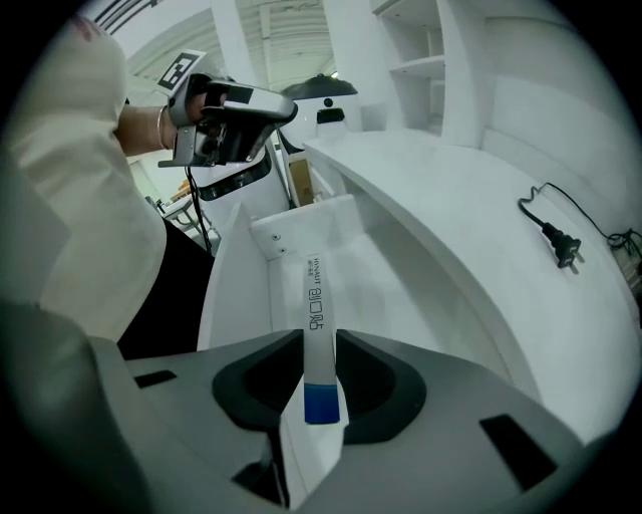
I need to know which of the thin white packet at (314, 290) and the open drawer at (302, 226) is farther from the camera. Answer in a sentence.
From the camera's viewpoint, the farther of the thin white packet at (314, 290) and the open drawer at (302, 226) is the open drawer.
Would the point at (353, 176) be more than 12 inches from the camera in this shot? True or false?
False
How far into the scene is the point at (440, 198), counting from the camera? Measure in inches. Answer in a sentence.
The depth at the point at (440, 198) is 4.9 inches.
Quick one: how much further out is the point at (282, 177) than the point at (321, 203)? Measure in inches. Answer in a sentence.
Seen from the camera, the point at (282, 177) lies further off than the point at (321, 203) by about 31.8 inches.
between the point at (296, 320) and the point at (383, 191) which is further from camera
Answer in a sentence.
Of the point at (296, 320) and the point at (383, 191), the one farther from the camera is the point at (296, 320).
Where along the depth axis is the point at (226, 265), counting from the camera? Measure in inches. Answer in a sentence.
The camera is separated from the point at (226, 265) by 5.4 inches.
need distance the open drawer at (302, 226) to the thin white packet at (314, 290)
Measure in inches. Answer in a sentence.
The direct distance between the open drawer at (302, 226) and the thin white packet at (314, 290) works out to 5.2 inches.
